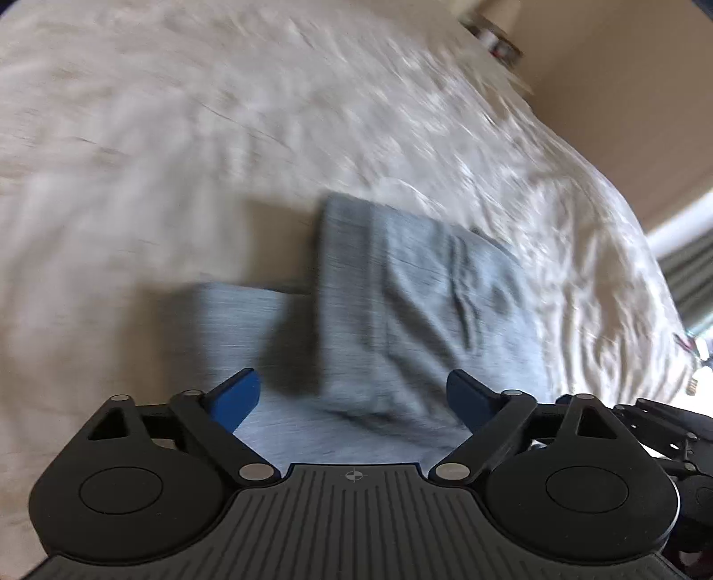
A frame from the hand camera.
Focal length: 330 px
How far is the folded grey knit pants seen at <401, 312> from where the picture was taken?
A) 397 mm
B) 132 mm
C) 229 mm
-> C
I'd like to know which is nearer the camera: the cream wrinkled bedspread seen at <178, 134> or point <254, 442>.
A) point <254, 442>
B) the cream wrinkled bedspread seen at <178, 134>
-> A
Ranking point <312, 56> and point <485, 445> by distance from the camera, which comes out farther?
A) point <312, 56>
B) point <485, 445>
-> A
Tell me which of point <531, 53> and point <188, 428> is more distant from the lens.
A) point <188, 428>
B) point <531, 53>
-> B
Check whether the distance from the camera to point <107, 254> is below 90 mm.
A) Yes
B) No
-> B
what is distance between the cream wrinkled bedspread seen at <178, 134> and the folded grey knit pants seen at <401, 312>
A) 485 mm
B) 250 mm
C) 940 mm
-> B
Range to point <279, 65>?
A) 1267 mm
B) 668 mm
C) 352 mm
D) 2402 mm
-> C
